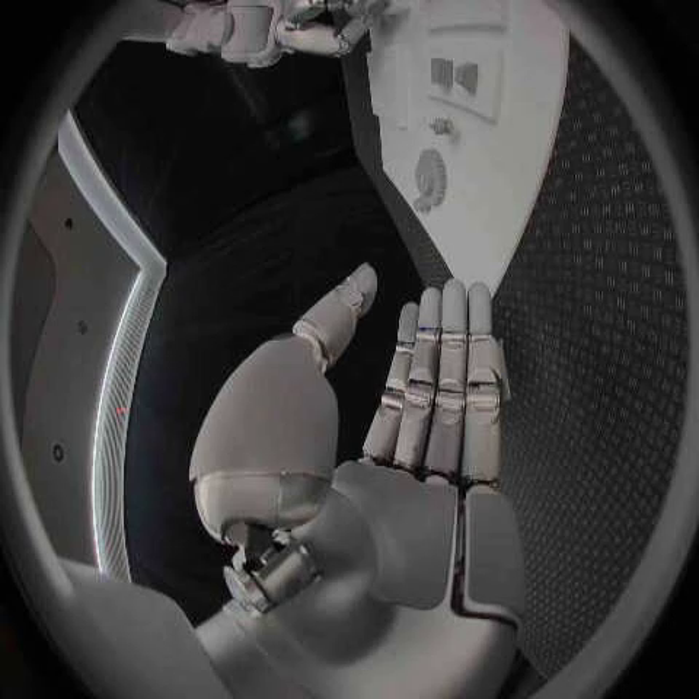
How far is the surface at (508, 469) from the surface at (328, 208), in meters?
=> 1.056
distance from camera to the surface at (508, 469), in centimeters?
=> 19.1
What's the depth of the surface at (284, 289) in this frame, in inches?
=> 31.5
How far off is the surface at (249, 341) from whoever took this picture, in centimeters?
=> 74.0
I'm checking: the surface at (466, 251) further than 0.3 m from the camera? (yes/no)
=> No.
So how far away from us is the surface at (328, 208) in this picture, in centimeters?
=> 91.9
